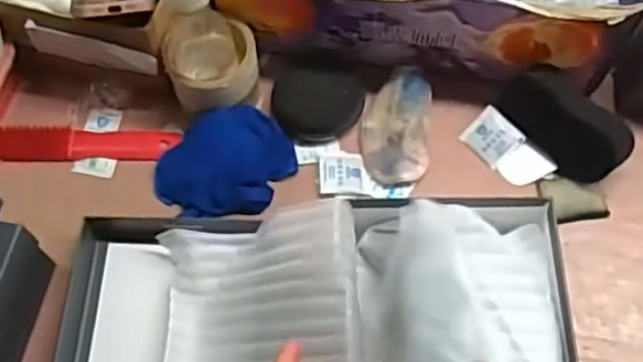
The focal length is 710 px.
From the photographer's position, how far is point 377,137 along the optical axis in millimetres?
717

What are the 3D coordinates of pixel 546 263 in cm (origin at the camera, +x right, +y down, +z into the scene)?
(18.5, 6.8, 59.3)

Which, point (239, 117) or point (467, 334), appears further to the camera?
point (239, 117)

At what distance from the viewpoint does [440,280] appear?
0.514 meters

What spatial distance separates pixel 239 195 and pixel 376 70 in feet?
0.647

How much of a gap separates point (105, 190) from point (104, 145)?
50 mm

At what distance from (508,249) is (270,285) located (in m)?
0.204

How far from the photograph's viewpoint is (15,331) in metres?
0.630

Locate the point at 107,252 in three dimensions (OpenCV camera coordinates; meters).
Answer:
(-0.204, 0.068, 0.673)

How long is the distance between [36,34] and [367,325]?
421 millimetres

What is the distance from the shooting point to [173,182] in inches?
27.84

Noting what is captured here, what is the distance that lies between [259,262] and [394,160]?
0.170 m

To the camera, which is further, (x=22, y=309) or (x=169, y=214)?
(x=169, y=214)

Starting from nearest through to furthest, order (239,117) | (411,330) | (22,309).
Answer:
(411,330) < (22,309) < (239,117)

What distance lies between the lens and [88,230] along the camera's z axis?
2.162 feet

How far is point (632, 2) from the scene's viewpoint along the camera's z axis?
0.633 metres

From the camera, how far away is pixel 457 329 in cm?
50.1

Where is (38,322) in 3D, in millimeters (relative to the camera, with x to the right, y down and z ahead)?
(-268, 134, 664)

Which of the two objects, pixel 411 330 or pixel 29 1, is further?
pixel 29 1

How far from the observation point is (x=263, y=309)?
62.3 centimetres

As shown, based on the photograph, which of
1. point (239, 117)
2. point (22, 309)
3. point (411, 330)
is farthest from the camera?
point (239, 117)

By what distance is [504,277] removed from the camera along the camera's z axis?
0.591m

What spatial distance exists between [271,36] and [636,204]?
39.6cm
